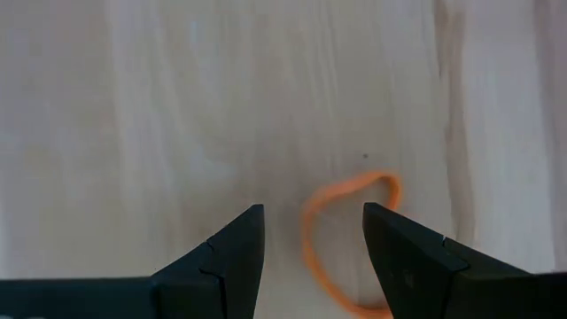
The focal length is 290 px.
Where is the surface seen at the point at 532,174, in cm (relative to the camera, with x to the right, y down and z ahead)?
(11.2, 0.5, 12.9)

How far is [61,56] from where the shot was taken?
0.115m

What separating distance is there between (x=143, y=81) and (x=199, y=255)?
0.084m

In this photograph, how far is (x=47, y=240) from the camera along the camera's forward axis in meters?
0.114

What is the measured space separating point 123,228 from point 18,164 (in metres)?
0.048

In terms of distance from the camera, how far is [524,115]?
0.128 meters

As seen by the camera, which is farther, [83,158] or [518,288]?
[83,158]

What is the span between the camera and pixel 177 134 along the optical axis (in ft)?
0.386

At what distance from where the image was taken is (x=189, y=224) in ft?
0.387

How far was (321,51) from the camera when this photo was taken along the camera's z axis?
12.2 cm

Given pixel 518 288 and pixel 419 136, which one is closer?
pixel 518 288

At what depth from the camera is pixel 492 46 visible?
12.7 cm

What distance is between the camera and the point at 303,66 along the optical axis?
121 millimetres

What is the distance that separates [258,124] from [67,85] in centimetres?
7.8

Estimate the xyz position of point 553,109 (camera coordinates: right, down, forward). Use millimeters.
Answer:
(122, -24, 129)

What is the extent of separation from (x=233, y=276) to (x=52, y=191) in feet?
0.316
